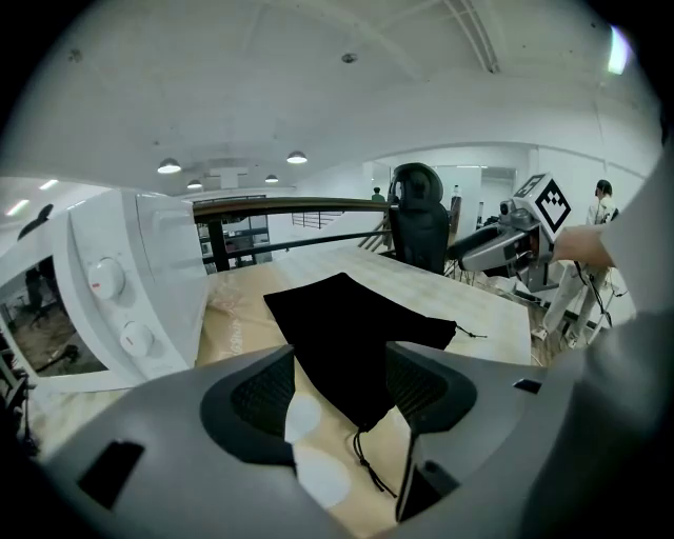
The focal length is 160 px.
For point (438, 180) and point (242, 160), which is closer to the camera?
point (438, 180)

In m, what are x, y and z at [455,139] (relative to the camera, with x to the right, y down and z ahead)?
(1.949, -2.139, 1.826)

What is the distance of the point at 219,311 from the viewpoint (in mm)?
308

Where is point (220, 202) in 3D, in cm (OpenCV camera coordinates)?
(-47.5, -26.9, 53.5)

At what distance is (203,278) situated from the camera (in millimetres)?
320

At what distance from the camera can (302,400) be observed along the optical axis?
15.7 cm

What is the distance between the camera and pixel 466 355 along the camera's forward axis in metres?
0.200

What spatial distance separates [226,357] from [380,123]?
12.985 ft

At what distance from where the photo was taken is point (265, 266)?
57.4 centimetres

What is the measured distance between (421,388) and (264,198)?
2.551 ft

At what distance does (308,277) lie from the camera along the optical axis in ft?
1.605

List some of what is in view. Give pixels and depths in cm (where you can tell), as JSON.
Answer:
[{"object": "thin black drawstring", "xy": [369, 468]}, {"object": "bag", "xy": [348, 331], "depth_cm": 26.7}]

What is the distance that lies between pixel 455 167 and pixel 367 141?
94.67 inches

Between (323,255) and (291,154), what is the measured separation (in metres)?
3.827

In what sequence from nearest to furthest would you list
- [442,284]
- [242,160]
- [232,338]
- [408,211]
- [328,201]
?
[232,338] < [442,284] < [408,211] < [328,201] < [242,160]

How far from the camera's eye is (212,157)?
3.441 meters

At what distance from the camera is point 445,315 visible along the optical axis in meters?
0.304

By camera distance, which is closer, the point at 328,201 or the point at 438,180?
the point at 438,180
